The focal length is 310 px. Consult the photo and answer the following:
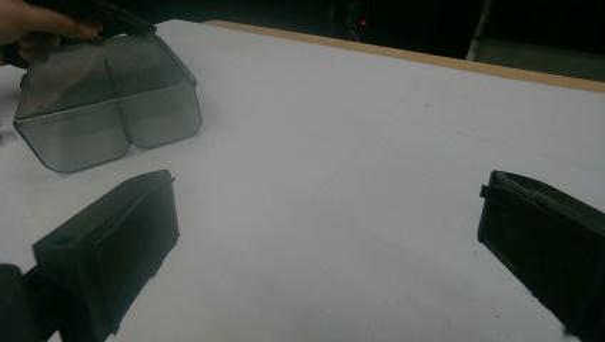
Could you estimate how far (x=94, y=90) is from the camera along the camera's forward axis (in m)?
0.25

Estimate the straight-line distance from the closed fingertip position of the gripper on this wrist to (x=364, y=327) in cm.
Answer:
7.7

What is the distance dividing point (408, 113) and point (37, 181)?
1.039ft

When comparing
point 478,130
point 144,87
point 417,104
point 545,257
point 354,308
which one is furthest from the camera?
point 417,104

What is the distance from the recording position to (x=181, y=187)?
0.732 ft

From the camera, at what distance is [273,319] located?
148mm

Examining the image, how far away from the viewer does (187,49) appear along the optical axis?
18.40 inches

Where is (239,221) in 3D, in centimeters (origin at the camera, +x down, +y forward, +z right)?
(3.2, 19.7, -4.0)

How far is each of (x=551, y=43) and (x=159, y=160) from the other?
174.6cm

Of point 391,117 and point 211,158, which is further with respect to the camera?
point 391,117

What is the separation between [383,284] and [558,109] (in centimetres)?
28.4

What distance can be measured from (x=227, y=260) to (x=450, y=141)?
0.20m

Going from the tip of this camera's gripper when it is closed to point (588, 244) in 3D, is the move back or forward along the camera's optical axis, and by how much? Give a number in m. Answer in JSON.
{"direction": "back", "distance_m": 0.052}

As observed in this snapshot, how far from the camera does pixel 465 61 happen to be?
1.363 ft

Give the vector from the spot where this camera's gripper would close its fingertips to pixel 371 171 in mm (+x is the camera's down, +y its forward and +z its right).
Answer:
(-6, 121, 43)

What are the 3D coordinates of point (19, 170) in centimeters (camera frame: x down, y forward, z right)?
(0.0, 24.2, -22.2)

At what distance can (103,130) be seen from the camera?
0.24 meters

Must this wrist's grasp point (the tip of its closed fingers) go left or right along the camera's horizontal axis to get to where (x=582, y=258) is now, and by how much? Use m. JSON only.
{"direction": "right", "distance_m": 0.047}

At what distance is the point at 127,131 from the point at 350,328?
221mm

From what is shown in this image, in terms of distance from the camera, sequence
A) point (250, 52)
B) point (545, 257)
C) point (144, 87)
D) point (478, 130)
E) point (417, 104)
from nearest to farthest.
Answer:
point (545, 257) < point (144, 87) < point (478, 130) < point (417, 104) < point (250, 52)

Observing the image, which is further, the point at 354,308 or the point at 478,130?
the point at 478,130

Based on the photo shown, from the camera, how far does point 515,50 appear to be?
1.44 metres

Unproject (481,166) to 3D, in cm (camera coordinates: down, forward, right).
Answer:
(-0.4, 23.7, 13.8)

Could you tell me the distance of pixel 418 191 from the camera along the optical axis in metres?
0.21

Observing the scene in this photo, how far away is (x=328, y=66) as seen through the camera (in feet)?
1.32

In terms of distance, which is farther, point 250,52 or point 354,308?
point 250,52

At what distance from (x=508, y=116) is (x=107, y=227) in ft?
1.11
